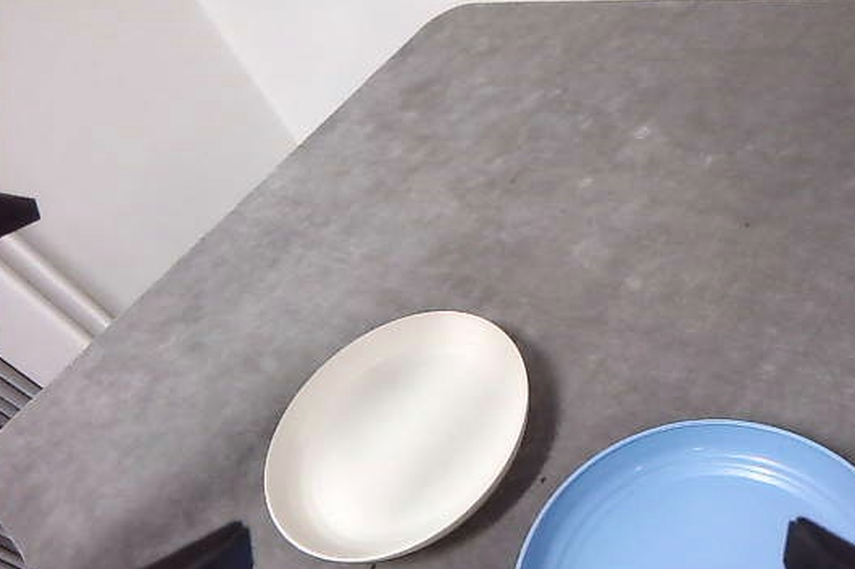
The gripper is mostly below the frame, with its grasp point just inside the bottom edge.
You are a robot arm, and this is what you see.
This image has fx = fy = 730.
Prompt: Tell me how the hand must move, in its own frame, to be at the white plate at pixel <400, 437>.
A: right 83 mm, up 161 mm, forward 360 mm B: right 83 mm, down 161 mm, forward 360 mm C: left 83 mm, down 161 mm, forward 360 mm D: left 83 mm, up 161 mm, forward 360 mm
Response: C

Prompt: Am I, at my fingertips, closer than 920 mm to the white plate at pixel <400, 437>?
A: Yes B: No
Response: A

